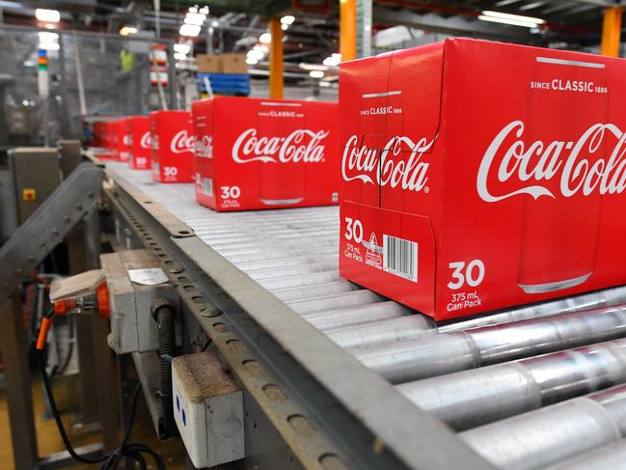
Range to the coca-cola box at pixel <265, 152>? I'd say 1.66 metres.
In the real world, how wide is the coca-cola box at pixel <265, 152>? I'd estimate 0.29 metres.
